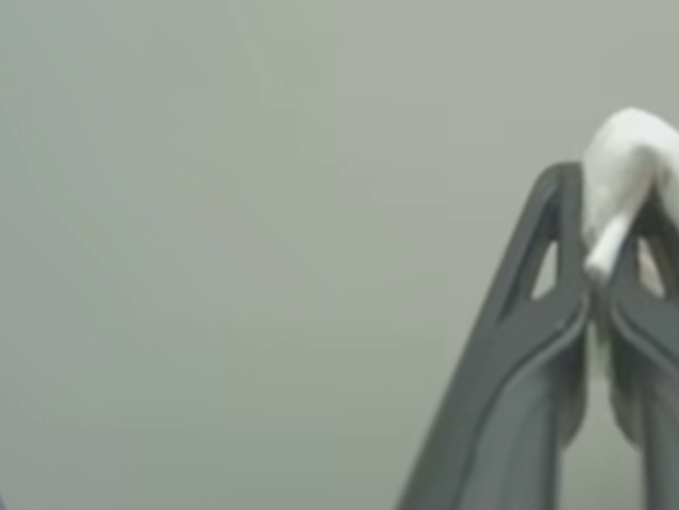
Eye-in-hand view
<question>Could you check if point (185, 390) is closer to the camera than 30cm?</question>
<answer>nope</answer>
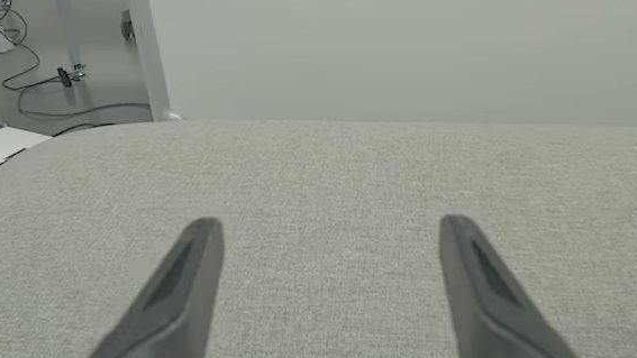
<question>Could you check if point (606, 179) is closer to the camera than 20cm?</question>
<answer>nope</answer>
